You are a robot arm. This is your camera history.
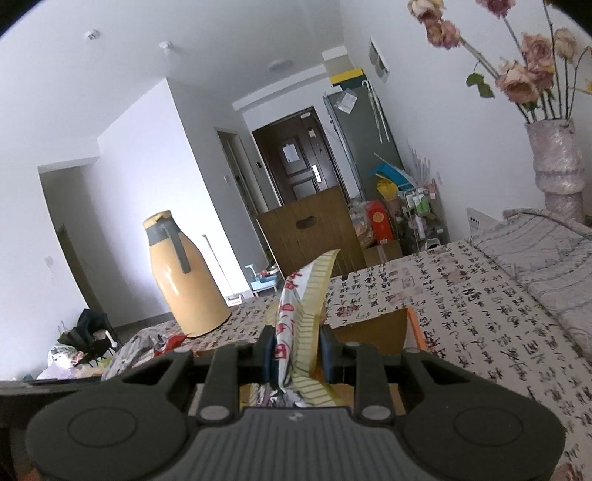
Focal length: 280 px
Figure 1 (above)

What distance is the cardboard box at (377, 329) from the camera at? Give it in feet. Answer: around 1.1 ft
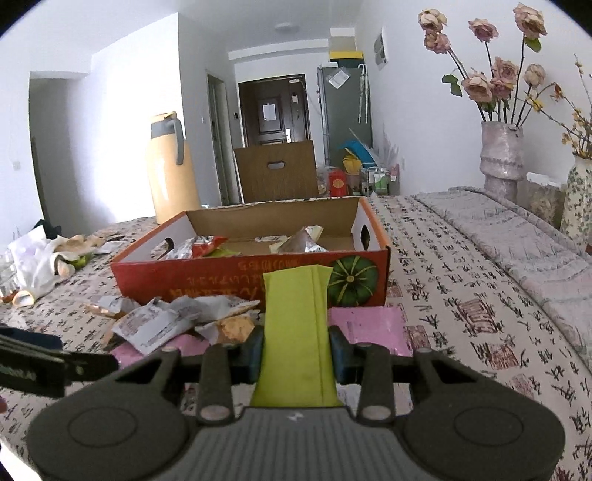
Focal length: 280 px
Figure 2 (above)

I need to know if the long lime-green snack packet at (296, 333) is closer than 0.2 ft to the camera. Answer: no
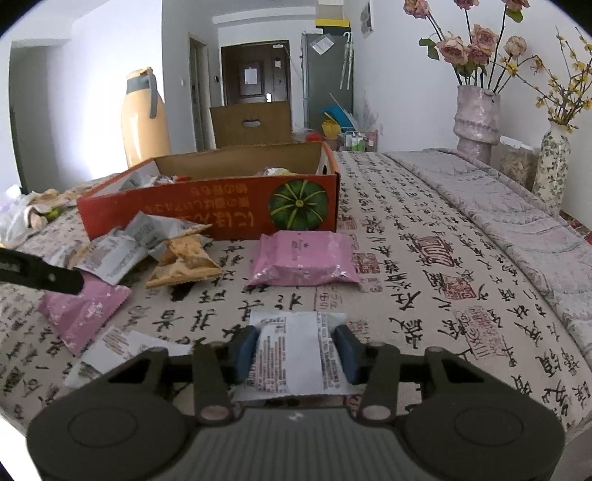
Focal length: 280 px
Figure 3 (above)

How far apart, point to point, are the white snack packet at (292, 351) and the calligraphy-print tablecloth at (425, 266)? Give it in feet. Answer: around 0.6 ft
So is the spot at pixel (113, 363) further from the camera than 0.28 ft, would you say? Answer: yes
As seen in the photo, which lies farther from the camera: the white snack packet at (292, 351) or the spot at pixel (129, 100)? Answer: the spot at pixel (129, 100)
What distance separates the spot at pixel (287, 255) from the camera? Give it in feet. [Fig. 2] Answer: around 0.8 ft
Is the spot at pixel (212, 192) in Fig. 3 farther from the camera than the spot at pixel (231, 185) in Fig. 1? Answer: no
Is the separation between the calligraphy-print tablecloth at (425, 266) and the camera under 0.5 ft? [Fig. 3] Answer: no
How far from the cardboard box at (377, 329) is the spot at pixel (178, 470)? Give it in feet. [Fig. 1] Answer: around 1.0 ft
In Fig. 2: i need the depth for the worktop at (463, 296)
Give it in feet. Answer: around 0.9 ft
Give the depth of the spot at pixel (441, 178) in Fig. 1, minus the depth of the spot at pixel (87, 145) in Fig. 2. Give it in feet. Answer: -3.0 ft
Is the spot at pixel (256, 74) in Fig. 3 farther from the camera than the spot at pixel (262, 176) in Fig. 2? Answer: yes
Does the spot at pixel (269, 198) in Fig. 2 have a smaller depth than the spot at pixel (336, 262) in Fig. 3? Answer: no
